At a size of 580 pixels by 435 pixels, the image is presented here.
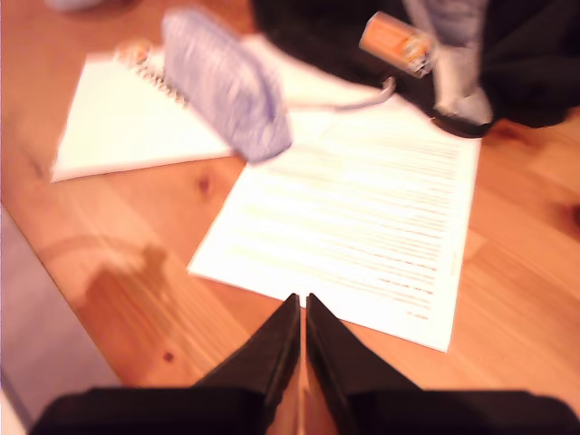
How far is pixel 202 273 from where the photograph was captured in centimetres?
33.6

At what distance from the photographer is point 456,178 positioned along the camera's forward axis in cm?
37.3

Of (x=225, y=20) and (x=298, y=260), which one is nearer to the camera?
(x=298, y=260)

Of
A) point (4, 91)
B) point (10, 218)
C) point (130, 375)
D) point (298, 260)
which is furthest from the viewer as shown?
point (4, 91)

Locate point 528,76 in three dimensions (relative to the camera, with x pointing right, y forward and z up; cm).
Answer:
(20.8, 36.9, 12.8)

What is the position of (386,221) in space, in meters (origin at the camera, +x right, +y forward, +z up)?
(0.078, 0.352, -0.001)

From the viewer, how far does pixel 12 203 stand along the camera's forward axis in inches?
15.72

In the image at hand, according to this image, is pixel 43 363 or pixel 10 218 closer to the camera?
pixel 43 363

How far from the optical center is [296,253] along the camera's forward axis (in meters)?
0.340

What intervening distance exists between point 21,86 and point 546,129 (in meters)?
0.609

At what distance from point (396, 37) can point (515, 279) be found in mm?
308

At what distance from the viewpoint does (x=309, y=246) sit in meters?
0.343

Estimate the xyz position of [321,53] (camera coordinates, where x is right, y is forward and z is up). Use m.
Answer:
(0.029, 0.475, 0.192)

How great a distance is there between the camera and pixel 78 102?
48.9 centimetres

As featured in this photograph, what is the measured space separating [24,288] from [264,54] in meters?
0.366

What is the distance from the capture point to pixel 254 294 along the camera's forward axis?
321 mm

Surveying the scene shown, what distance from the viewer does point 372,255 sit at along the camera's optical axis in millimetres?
333

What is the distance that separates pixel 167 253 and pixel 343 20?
1.235 feet

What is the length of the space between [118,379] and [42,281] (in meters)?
0.119

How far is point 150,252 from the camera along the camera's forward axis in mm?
352

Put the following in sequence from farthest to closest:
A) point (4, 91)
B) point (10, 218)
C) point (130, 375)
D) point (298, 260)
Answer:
point (4, 91), point (10, 218), point (298, 260), point (130, 375)

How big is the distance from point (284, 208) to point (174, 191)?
10.9 centimetres

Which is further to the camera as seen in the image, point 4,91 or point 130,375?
point 4,91
